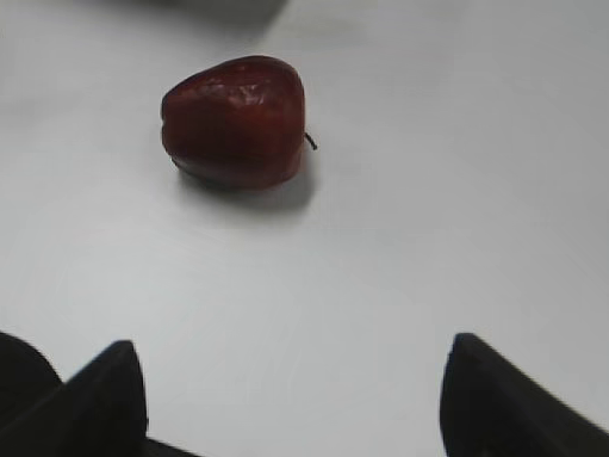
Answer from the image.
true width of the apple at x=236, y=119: 73mm
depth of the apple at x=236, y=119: 277mm
